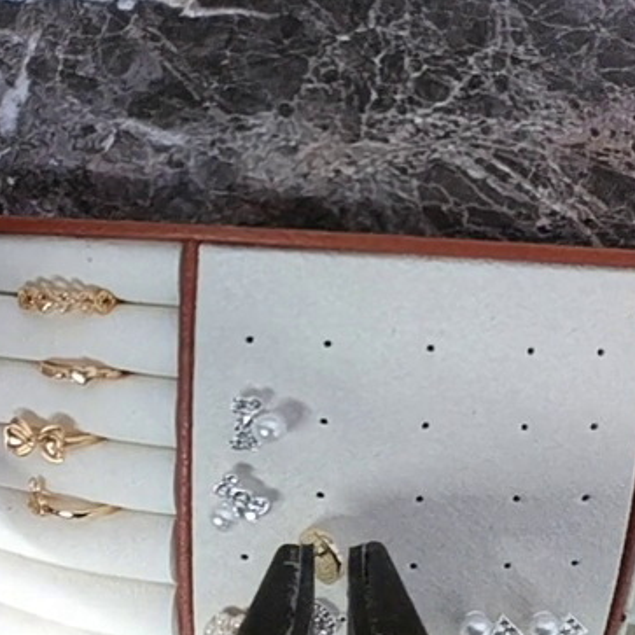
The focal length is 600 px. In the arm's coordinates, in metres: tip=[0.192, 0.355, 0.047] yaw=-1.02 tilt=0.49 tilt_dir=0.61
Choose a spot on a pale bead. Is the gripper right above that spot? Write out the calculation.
Pale bead: at (474, 630)
Going straight down, the gripper lands at: (332, 541)
Offset right in the picture ≈ 0.028 m
Offset up in the picture ≈ -0.021 m
Picture right, in the arm's axes = (cos(yaw), sin(yaw)) = (cos(-1.02), sin(-1.02)) = (0.523, -0.852)
Picture up, in the arm's axes = (-sin(yaw), cos(yaw)) = (0.852, 0.523)
Move = offset right * picture right + offset up * picture up = 0.028 * (0.523, -0.852) + (-0.021) * (0.852, 0.523) = (-0.003, -0.035) m
New position = tip + move = (0.192, 0.355) + (-0.003, -0.035) = (0.189, 0.320) m
Length of the move = sqrt((-0.003)^2 + (-0.035)^2) = 0.035 m
Lined up (within 0.02 m)? 0.035 >= 0.02, so no
